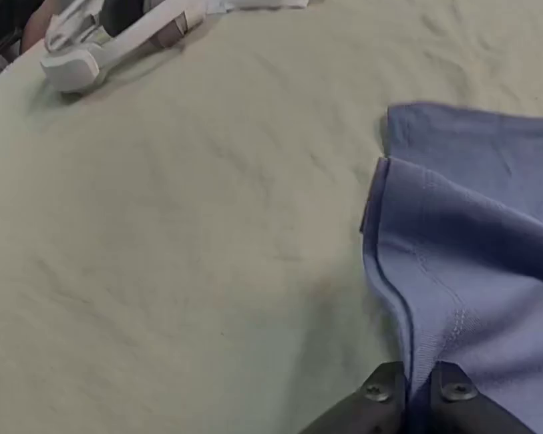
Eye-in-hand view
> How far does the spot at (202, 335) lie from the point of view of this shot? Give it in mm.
Roughly 233 mm.
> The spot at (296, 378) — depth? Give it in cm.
Roughly 20.3 cm.
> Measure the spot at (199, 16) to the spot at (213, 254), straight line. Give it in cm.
Roughly 41.5 cm.
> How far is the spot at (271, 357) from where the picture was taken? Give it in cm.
Roughly 21.4 cm.
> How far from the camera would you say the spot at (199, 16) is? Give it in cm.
Roughly 52.4 cm.
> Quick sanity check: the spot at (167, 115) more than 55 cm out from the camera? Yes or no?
No.
